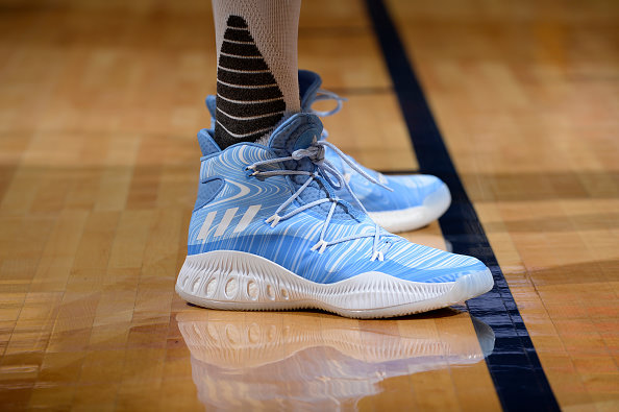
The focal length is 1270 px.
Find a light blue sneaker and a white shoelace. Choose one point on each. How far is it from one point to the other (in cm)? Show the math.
Light blue sneaker: at (304, 238), depth ~ 126.6 cm
White shoelace: at (319, 176), depth ~ 130.1 cm
Offset across the image ~ 6.4 cm
Depth offset = 130.1 - 126.6 = 3.5 cm
Total distance = sqrt(offset across the image**2 + depth offset**2) = sqrt(6.4**2 + 3.5**2) = 7.3 cm
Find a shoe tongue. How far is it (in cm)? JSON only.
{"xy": [298, 141], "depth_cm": 126.3}
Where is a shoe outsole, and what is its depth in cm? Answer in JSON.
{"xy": [307, 294], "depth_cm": 126.1}
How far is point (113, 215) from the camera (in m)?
1.54
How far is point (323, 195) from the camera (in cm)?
130.0
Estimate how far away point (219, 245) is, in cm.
127.5
